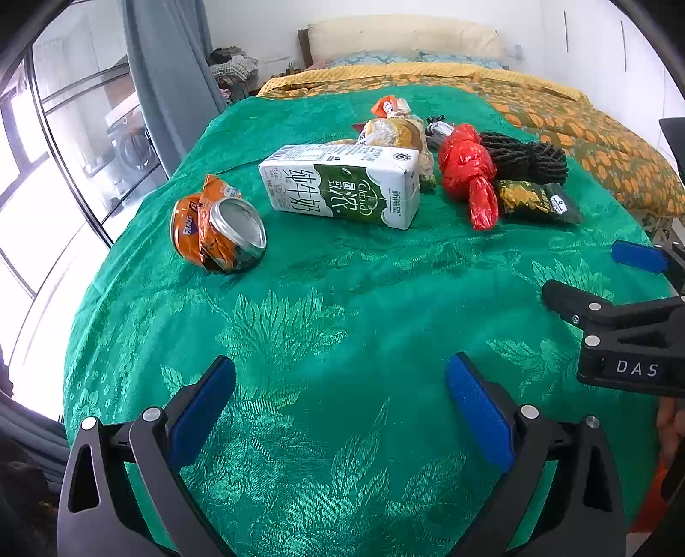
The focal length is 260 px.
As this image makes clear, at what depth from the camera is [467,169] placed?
0.542ft

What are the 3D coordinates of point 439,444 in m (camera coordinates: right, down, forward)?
(0.040, 0.064, 0.087)

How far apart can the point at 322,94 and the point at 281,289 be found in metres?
0.738

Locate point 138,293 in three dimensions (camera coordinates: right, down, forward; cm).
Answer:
(-18.0, 0.6, 18.2)

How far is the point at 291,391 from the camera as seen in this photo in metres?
0.113

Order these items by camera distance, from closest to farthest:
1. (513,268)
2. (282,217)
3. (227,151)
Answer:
(513,268) < (282,217) < (227,151)

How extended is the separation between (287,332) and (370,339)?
44mm

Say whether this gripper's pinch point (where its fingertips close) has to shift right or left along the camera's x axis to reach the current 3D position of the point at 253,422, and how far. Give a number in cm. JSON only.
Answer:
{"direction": "left", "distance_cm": 4.1}

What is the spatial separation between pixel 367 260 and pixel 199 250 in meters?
0.107

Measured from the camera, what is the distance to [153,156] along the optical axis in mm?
1527

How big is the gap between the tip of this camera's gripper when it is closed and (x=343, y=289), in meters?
0.037

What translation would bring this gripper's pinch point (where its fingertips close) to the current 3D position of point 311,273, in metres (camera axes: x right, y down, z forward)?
(-0.018, -0.043, 0.029)

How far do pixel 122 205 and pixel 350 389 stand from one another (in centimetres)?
226.2

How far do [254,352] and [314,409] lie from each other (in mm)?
46

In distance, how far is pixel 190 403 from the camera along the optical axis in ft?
0.230

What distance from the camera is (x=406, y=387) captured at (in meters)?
0.106

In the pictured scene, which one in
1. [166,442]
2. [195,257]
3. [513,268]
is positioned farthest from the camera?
[195,257]

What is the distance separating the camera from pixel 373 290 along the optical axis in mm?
144

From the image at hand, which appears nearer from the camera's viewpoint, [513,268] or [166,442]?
[166,442]

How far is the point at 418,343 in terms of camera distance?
4.68 inches

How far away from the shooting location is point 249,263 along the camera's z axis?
0.169 meters

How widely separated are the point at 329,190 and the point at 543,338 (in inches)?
6.44

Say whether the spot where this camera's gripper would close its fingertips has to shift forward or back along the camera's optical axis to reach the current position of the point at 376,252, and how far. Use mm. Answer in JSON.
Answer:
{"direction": "forward", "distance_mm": 31}

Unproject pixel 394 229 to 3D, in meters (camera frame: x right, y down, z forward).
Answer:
(0.037, -0.040, 0.176)

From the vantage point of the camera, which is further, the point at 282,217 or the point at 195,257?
the point at 282,217

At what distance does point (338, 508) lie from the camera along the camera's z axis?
7.6 centimetres

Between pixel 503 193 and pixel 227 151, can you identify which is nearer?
pixel 503 193
